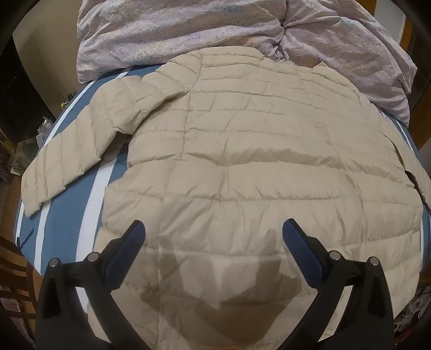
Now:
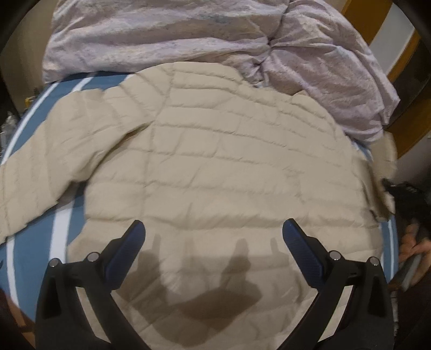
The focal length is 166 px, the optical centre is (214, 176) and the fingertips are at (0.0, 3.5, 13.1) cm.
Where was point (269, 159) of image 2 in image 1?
[296, 112]
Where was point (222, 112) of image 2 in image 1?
[249, 80]
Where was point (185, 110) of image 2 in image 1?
[216, 81]
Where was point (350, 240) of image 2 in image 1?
[387, 190]
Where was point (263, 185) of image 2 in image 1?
[293, 130]
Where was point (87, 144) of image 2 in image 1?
[132, 108]
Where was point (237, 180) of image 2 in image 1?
[268, 125]
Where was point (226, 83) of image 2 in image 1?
[249, 59]
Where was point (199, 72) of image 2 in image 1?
[224, 54]
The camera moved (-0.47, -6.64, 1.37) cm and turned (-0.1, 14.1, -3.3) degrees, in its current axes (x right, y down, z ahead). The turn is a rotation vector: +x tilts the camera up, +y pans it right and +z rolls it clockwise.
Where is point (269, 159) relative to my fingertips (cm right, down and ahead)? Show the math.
In image 1: (296, 112)
Lens distortion: too large to triangulate
Depth by eye: about 22.5 cm
Right of the camera: about 7.7 cm
Down from the camera: about -2.4 cm
From the fingertips = (right, down, depth) - fingertips = (7.7, -2.4, 22.5) - (0.0, 3.5, 13.1) = (7.7, -5.9, 9.4) cm
Between the fingers? no
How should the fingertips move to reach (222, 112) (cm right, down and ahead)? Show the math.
In image 1: (249, 80)
Lens distortion: too large to triangulate
Depth by eye: about 24.6 cm
Right of the camera: about 1.2 cm
Down from the camera: about -10.1 cm
From the fingertips = (right, down, depth) - fingertips = (1.2, -10.1, 24.6) - (0.0, 3.5, 13.1) = (1.2, -13.6, 11.5) cm
Between the fingers? no
